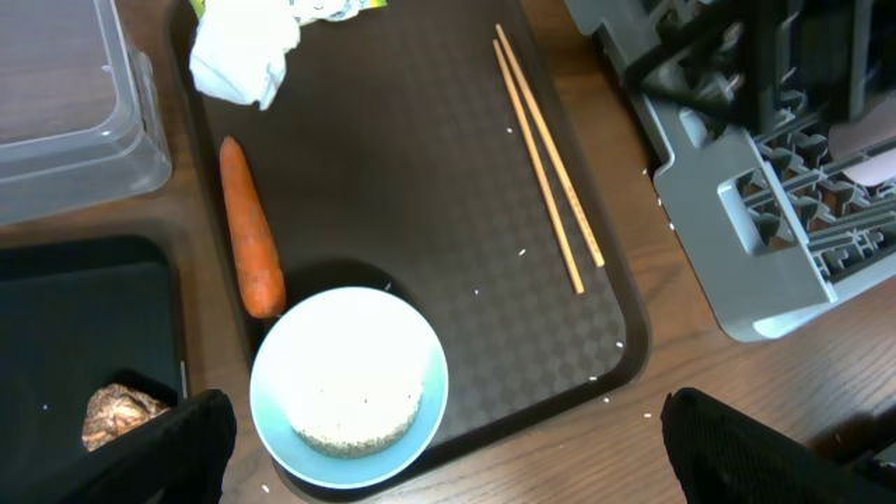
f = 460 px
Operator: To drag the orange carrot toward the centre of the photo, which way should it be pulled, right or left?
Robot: right
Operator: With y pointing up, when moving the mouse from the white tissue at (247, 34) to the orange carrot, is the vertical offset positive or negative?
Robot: negative
